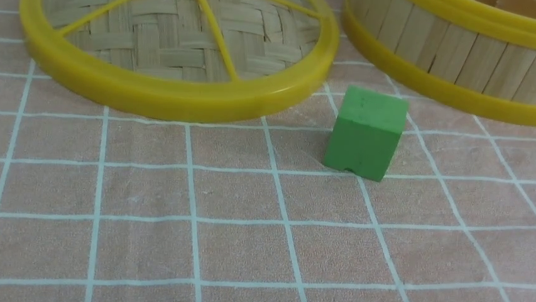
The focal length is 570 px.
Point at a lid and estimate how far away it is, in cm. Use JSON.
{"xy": [174, 91], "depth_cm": 33.2}
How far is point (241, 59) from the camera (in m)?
0.355
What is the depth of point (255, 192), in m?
0.304
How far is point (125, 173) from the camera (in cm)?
30.2
